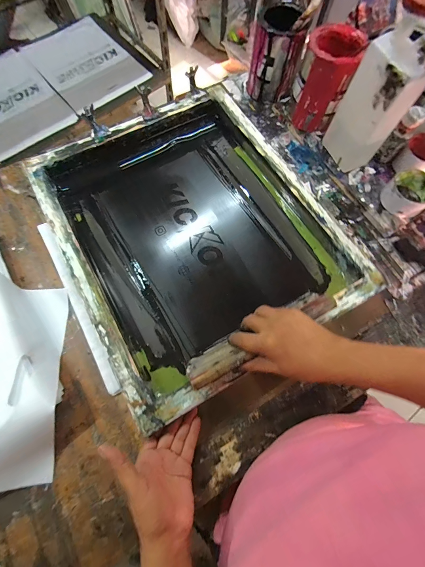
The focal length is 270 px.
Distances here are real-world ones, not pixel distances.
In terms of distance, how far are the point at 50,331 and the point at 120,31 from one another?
163.0cm

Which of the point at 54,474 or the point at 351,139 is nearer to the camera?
the point at 54,474

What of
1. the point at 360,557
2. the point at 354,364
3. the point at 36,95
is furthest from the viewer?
the point at 36,95

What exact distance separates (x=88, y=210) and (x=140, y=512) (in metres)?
0.50

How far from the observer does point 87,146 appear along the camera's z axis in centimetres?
54.7

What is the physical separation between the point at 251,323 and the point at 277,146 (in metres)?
0.45

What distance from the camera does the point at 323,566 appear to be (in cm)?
19.5

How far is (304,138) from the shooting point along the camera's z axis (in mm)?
600

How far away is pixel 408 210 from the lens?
0.52 m

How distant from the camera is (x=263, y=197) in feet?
1.81

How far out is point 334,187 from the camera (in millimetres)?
568

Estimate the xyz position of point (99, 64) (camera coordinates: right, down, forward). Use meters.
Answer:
(-0.504, -0.981, 1.191)

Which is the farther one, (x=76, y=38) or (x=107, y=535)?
(x=76, y=38)

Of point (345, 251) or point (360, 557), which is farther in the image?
point (345, 251)

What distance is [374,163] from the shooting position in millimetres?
567

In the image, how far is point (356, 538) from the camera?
195mm

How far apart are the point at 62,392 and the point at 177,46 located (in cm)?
250.4

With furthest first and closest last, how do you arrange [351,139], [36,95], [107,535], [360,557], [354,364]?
1. [36,95]
2. [351,139]
3. [107,535]
4. [354,364]
5. [360,557]

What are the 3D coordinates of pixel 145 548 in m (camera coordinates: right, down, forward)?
(-0.075, 0.295, 0.296)

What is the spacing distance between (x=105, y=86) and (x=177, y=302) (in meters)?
1.15

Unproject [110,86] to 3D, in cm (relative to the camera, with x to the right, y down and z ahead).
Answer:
(-43.0, -82.9, 112.3)

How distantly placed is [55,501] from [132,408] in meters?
0.18

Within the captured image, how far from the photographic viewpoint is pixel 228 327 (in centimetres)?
47.1
